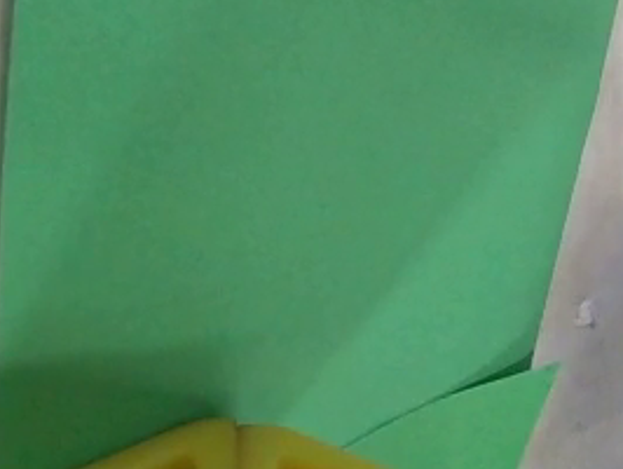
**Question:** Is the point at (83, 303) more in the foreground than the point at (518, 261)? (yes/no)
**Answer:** yes

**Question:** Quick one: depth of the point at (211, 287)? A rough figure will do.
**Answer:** about 0.09 m

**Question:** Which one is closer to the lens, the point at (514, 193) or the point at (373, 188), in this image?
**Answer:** the point at (373, 188)

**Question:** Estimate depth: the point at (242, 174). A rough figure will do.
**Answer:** about 0.09 m

